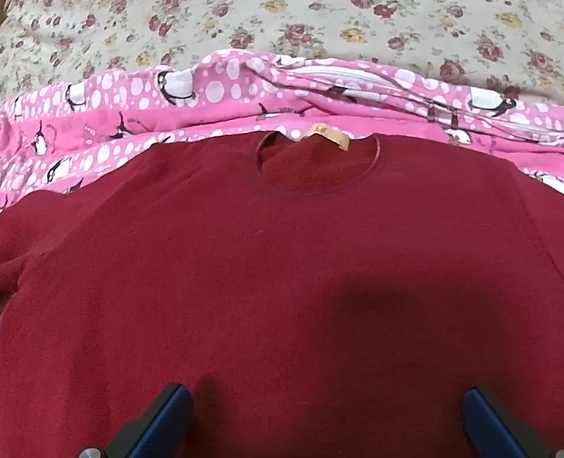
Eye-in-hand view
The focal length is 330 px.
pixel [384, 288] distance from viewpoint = 0.143 m
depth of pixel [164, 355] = 0.133 m
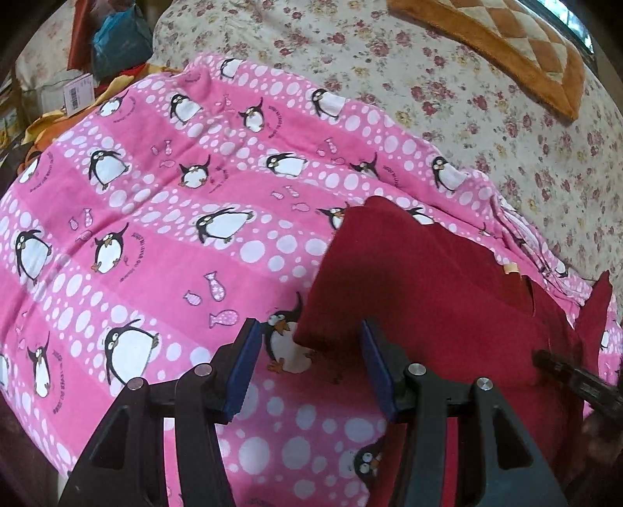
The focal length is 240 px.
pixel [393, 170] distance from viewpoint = 0.293 m
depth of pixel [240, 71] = 0.279 m
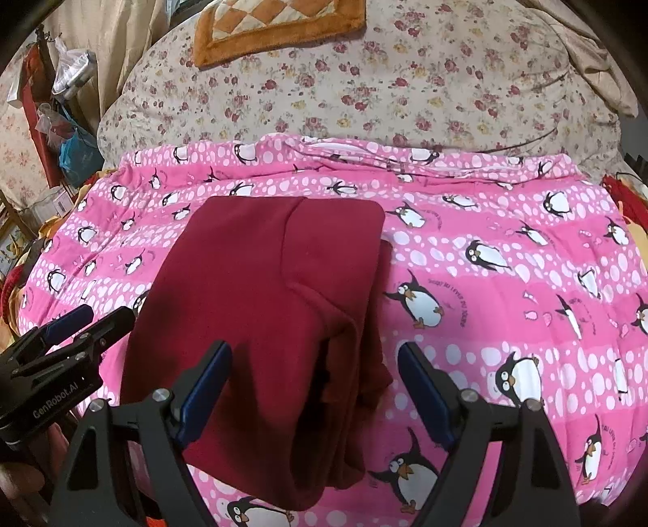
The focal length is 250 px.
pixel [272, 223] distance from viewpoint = 0.201 m
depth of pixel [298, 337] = 0.122 m
